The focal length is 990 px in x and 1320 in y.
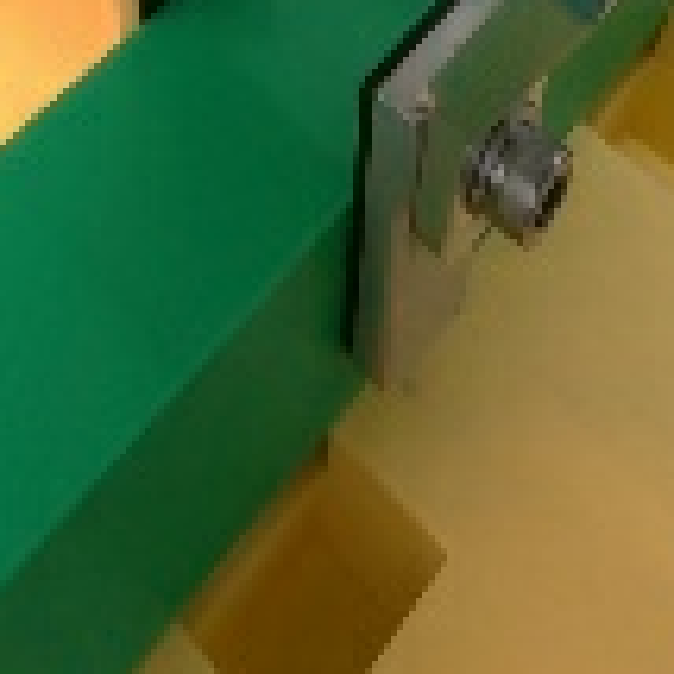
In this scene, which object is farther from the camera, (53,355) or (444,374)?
(444,374)

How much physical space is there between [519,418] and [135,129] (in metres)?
0.067

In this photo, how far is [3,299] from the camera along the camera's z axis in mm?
109

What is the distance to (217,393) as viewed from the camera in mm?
112

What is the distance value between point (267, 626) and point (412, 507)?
32 mm

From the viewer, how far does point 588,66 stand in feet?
0.579

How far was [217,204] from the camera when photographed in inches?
4.66

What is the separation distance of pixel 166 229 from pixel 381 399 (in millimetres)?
48

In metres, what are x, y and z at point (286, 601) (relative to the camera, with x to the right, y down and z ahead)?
(-0.009, 0.033, 0.163)

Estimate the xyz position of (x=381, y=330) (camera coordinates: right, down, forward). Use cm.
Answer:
(0.5, 0.0, 12.5)

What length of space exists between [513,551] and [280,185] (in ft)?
0.176

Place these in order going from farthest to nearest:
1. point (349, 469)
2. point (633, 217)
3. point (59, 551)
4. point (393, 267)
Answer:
point (633, 217), point (349, 469), point (393, 267), point (59, 551)

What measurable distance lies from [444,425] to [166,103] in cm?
5.6

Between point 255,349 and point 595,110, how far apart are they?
11.0 centimetres

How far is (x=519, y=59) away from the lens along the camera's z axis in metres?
0.114

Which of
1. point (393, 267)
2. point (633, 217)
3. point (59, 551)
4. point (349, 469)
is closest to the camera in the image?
point (59, 551)

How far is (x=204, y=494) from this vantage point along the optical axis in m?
0.120

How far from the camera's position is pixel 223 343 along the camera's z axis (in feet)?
0.357

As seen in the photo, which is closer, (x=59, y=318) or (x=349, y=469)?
(x=59, y=318)

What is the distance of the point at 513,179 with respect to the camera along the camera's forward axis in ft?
0.365

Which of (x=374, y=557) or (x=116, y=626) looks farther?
(x=374, y=557)

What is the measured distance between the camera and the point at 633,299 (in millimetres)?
166

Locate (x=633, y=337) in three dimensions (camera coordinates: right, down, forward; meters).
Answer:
(0.047, 0.000, 0.163)
